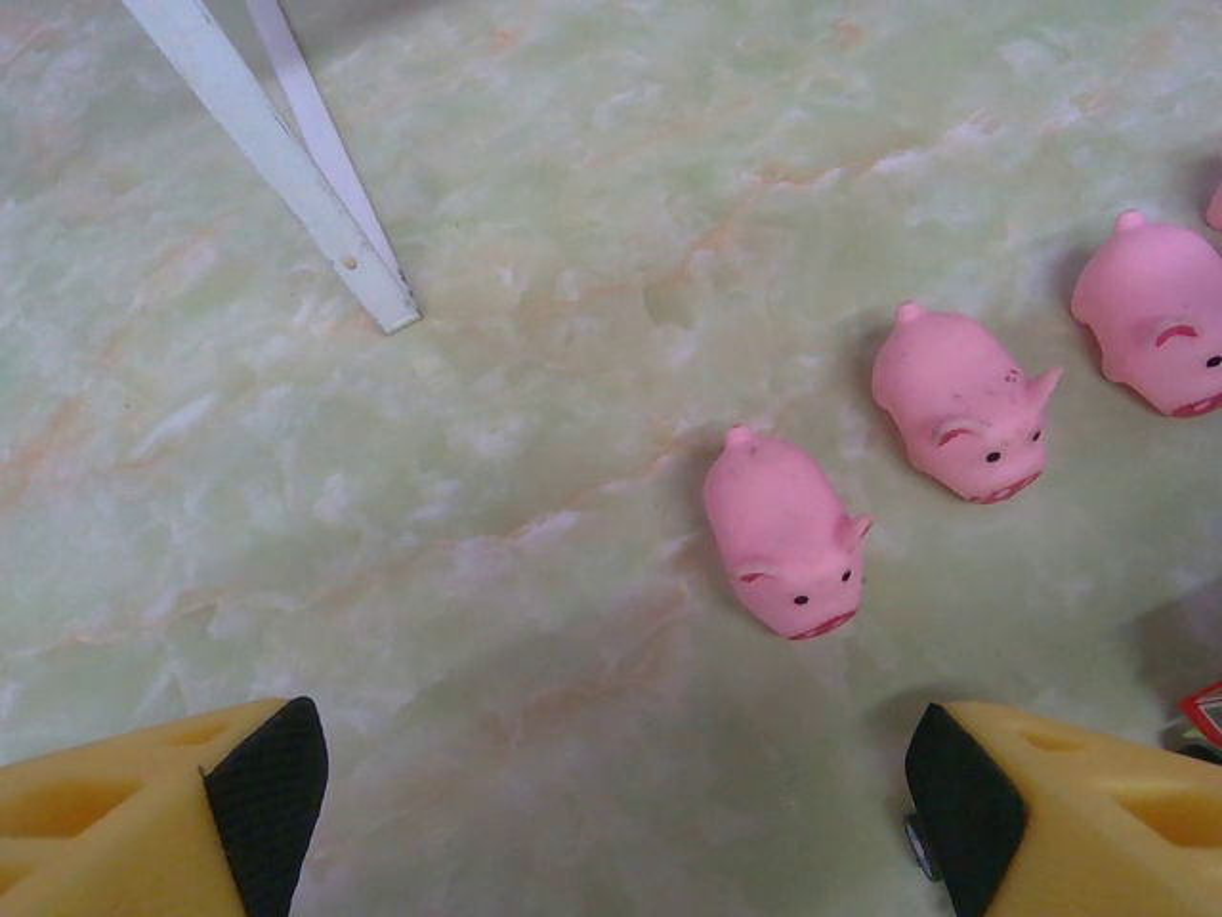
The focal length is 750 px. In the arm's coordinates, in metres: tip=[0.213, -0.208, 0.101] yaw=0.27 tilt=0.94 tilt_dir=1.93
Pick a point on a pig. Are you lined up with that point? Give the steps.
Pig: at (787, 537)
Spot straight below the gripper: (665, 742)
Offset right in the image ≈ 0.029 m
Offset up in the image ≈ 0.041 m
Image right, in the arm's axes = (cos(yaw), sin(yaw)) = (cos(0.27), sin(0.27)) = (0.964, 0.267)
Image up, in the arm's axes = (-sin(yaw), cos(yaw)) = (-0.267, 0.964)
Move = offset right * image right + offset up * image up = 0.029 * (0.964, 0.267) + 0.041 * (-0.267, 0.964) = (0.017, 0.047) m
Target = tip + move = (0.213, -0.208) + (0.017, 0.047) = (0.230, -0.161) m
Distance to move = sqrt(0.017^2 + 0.047^2) = 0.050 m
Lined up (within 0.02 m)? 0.050 >= 0.02, so no
